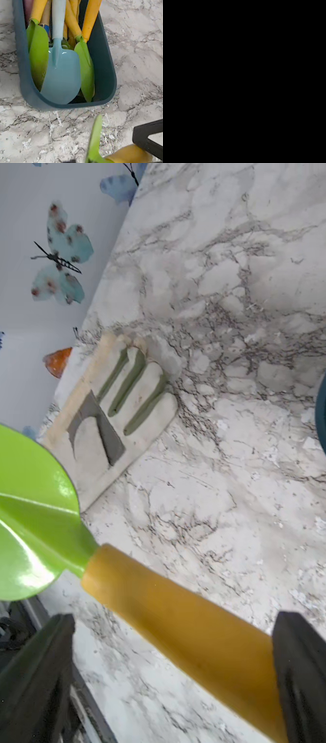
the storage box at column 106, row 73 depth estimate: 40.2 centimeters
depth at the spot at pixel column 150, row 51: 60.4 centimeters
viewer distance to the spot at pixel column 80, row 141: 39.0 centimeters
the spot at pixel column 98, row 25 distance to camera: 42.0 centimeters
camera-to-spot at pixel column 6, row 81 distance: 34.3 centimeters
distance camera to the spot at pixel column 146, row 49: 59.7 centimeters
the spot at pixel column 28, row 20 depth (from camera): 34.7 centimeters
